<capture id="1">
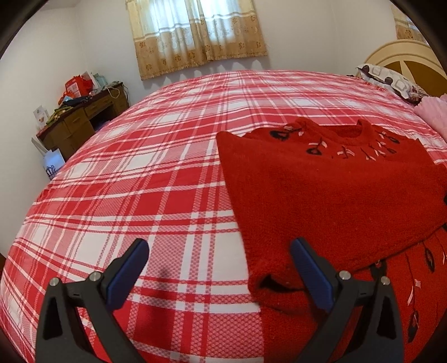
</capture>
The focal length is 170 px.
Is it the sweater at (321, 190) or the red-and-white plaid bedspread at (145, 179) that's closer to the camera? the sweater
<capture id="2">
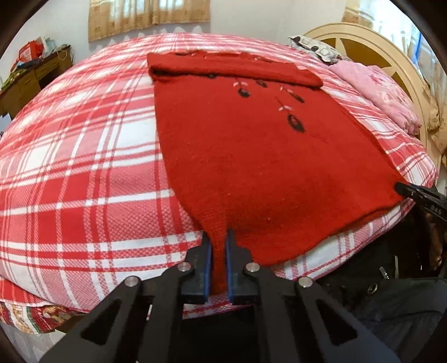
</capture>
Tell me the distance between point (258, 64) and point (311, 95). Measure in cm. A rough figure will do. 13 cm
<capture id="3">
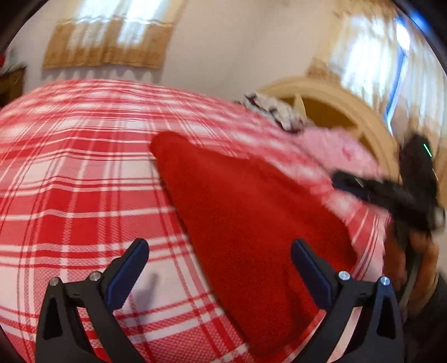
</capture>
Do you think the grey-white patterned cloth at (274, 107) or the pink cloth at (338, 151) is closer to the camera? the pink cloth
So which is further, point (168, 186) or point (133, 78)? point (133, 78)
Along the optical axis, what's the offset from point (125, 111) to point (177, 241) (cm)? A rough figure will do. -22 cm
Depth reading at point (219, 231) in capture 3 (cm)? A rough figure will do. 15 cm
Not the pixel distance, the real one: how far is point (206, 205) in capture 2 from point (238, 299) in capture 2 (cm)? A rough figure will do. 7 cm
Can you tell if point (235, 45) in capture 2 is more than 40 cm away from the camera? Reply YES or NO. YES
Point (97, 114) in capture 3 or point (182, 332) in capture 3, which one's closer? point (182, 332) in capture 3
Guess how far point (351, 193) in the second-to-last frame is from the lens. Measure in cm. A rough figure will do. 14 cm
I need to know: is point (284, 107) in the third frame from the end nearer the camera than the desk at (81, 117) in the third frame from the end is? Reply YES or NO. YES
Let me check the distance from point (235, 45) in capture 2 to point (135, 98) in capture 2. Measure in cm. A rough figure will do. 61 cm
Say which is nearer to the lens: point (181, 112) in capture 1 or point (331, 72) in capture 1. point (181, 112) in capture 1
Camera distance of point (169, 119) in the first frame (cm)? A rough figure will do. 36 cm
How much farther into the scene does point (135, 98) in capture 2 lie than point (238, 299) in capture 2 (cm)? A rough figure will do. 13 cm
